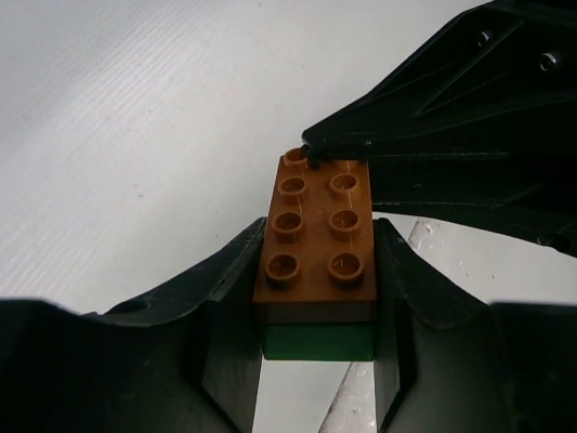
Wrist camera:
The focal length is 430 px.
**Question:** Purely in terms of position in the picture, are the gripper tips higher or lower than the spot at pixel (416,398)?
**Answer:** Higher

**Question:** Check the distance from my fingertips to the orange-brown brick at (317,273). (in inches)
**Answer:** About 1.6in

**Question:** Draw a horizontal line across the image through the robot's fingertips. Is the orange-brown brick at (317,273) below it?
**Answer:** Yes

